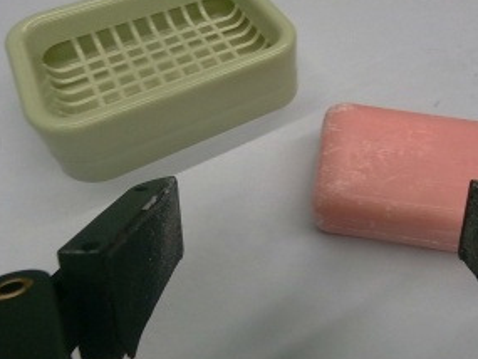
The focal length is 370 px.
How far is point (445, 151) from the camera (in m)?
0.139
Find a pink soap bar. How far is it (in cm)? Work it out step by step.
Position in the image: (401, 158)
Opposite edges: (408, 243), (426, 115)
Span in pixels = √((426 − 408)² + (243 − 115)²) = 129 px
Physical span ≈ 5.2 cm
Depth = focal length × physical span / span in pixels = 370 × 5.2 / 129 = 14.9 cm
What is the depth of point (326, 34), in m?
0.223
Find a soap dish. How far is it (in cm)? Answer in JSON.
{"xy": [155, 64], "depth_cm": 17.8}
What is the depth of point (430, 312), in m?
0.136
